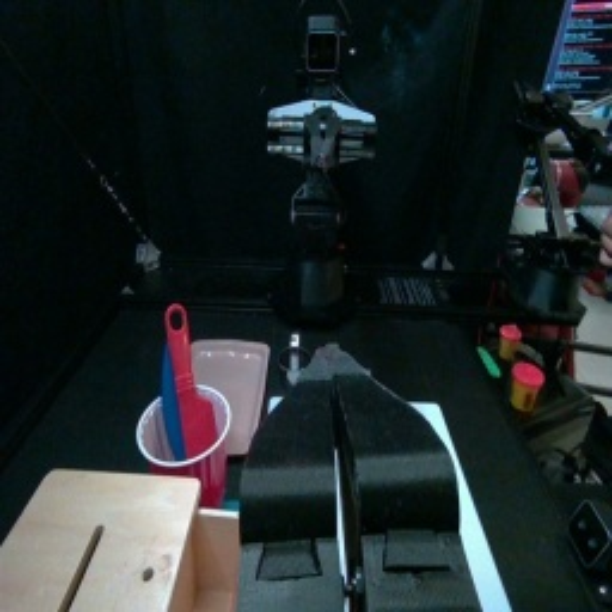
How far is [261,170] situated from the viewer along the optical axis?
886 millimetres

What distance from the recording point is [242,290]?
0.843 meters

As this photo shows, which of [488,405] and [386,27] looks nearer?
[488,405]

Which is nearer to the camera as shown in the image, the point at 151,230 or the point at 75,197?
the point at 75,197

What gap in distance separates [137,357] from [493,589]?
0.590 meters

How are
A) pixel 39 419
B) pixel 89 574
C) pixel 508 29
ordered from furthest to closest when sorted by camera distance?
pixel 508 29 > pixel 39 419 > pixel 89 574

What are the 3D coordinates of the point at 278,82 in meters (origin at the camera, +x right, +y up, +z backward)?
(-0.063, 0.372, -0.817)

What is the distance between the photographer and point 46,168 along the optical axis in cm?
61.1

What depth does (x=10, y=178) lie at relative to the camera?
53.8cm

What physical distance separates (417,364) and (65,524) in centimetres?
52.9

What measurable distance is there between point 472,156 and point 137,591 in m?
0.877

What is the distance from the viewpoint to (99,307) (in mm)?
752

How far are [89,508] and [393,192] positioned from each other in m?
0.770

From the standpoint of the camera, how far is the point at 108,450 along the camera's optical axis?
517 mm

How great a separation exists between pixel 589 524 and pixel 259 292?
2.064 feet

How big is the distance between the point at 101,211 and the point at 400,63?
2.204 feet

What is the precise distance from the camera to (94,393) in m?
0.598

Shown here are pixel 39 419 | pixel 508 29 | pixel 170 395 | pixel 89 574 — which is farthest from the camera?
pixel 508 29

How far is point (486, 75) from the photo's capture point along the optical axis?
803 mm

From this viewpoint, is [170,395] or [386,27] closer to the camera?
[170,395]

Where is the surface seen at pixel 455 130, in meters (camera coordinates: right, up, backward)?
(0.328, 0.298, -0.827)

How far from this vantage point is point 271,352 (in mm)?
678

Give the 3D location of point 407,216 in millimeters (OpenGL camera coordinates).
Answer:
(242, 168, -907)
